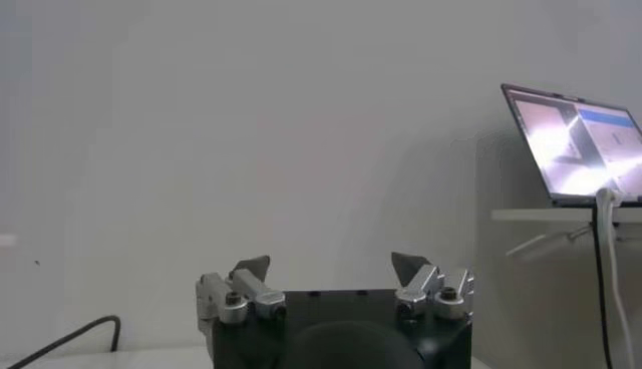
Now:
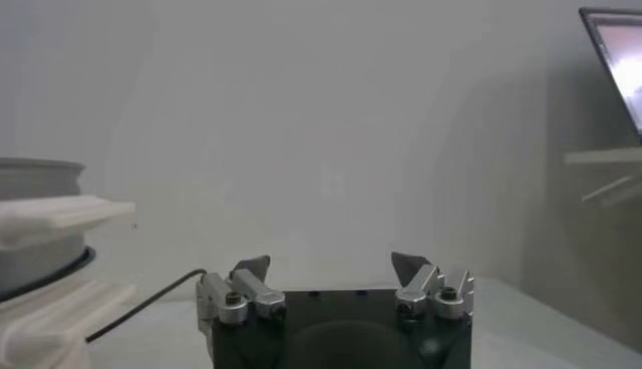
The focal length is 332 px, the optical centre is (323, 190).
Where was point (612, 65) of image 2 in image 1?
[528, 136]
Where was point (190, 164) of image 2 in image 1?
[114, 196]
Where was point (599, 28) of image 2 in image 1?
[516, 102]
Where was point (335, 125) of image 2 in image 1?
[279, 167]
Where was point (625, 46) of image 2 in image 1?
[537, 121]
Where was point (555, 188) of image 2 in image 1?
[484, 242]
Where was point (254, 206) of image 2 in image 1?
[184, 246]
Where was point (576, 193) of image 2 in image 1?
[502, 248]
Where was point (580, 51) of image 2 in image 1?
[503, 121]
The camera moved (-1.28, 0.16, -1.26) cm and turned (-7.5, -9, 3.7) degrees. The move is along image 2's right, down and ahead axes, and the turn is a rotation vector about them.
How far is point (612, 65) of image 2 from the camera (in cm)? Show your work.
Same point in image 1: (528, 136)
Lens distortion: small
Without the rotation = (528, 136) rotated by (7.5, 9, -3.7) degrees = (612, 63)
Disparity in y = 63 − 65 = -2 px, too small to triangulate
Estimated depth ≈ 52.3 cm
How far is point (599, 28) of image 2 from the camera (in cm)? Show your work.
Same point in image 1: (516, 102)
Lens distortion: small
Without the rotation = (516, 102) rotated by (7.5, 9, -3.7) degrees = (597, 23)
Disparity in y = 23 − 28 = -5 px, too small to triangulate
Estimated depth ≈ 55.5 cm
